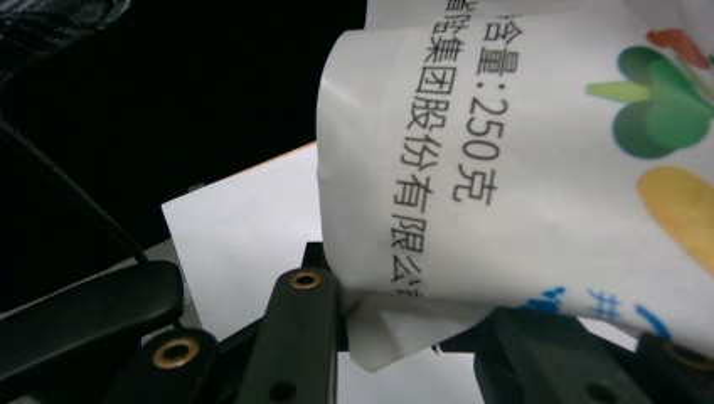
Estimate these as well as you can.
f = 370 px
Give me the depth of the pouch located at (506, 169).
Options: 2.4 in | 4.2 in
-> 2.4 in
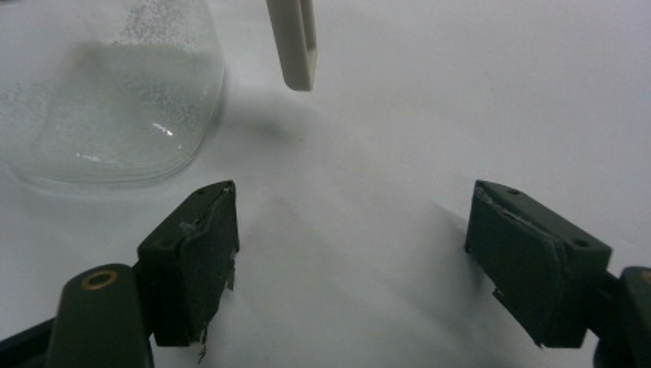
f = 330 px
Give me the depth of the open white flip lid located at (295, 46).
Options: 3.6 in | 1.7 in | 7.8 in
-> 3.6 in
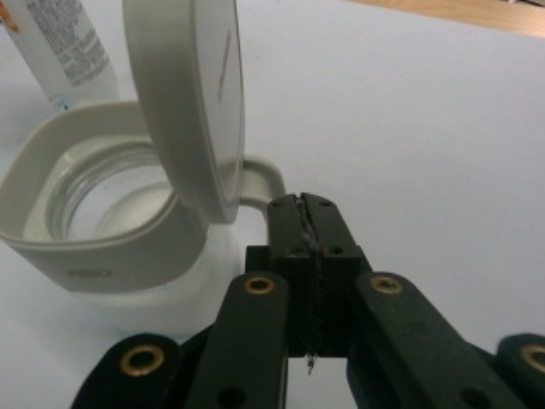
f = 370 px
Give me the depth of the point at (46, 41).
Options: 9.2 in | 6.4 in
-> 9.2 in
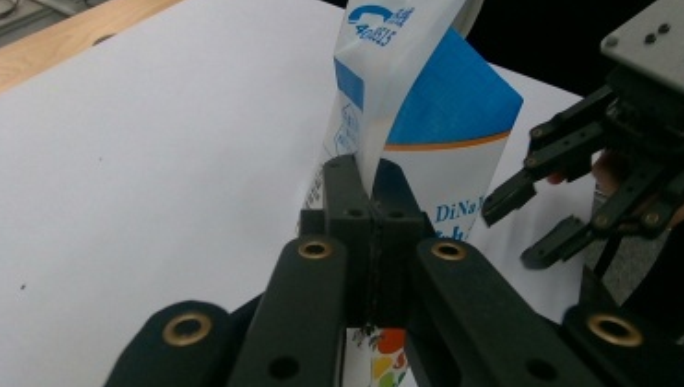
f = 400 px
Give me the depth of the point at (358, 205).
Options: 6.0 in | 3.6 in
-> 3.6 in
